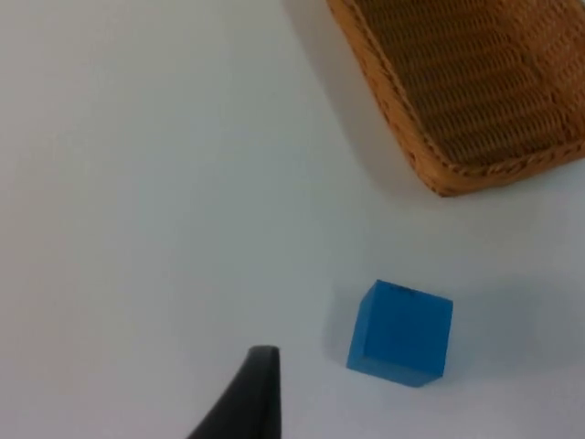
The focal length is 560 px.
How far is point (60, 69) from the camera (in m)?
0.44
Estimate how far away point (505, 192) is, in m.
0.44
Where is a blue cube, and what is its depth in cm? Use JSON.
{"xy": [401, 331], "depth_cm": 33.2}
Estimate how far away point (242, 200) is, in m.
0.41
